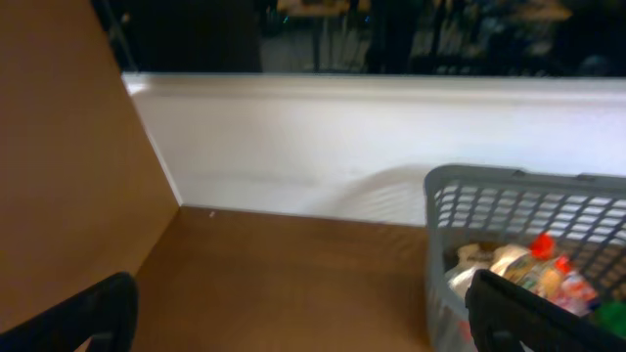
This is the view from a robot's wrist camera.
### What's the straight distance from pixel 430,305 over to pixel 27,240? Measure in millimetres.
approximately 693 millimetres

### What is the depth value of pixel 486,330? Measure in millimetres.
approximately 78 millimetres

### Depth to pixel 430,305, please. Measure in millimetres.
approximately 571 millimetres

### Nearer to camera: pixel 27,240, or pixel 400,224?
pixel 27,240

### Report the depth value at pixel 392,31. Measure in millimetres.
approximately 626 millimetres

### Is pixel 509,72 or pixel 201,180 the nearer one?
pixel 509,72

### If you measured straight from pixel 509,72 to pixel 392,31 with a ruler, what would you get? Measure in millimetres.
approximately 241 millimetres

